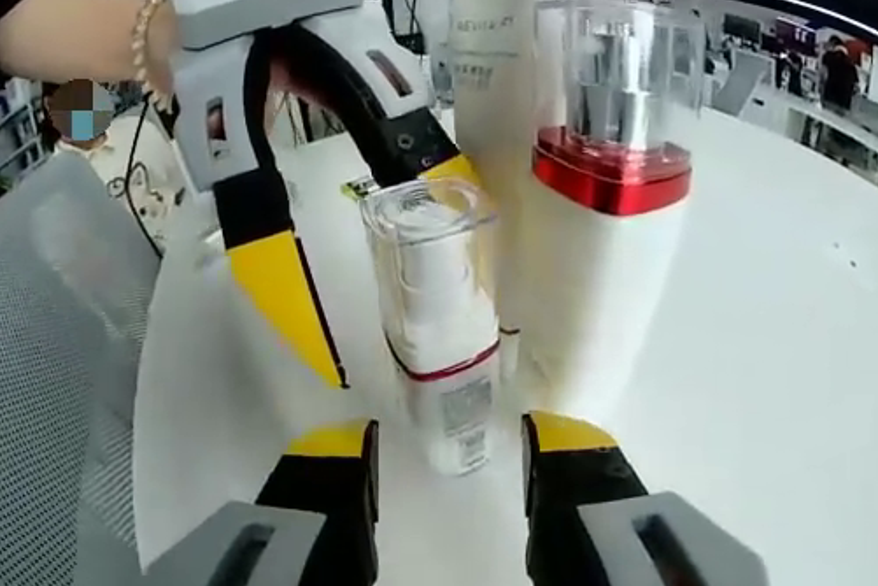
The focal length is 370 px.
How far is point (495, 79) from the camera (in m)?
0.114
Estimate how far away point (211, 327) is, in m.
0.229
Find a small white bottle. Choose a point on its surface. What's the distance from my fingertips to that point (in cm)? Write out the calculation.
Where the fingertips would meet: pixel (481, 408), depth: about 12.8 cm
Small white bottle: pixel (426, 225), depth: about 7.6 cm
Forward = object depth - fingertip depth = 7.6 - 12.8 = -5.2 cm
Right of the fingertips: about -1.6 cm
Down from the fingertips: about -6.2 cm
Distance = sqrt(forward^2 + right^2 + down^2) = sqrt((-5.2)^2 + (-1.6)^2 + (-6.2)^2) = 8.2 cm
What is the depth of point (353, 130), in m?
0.128
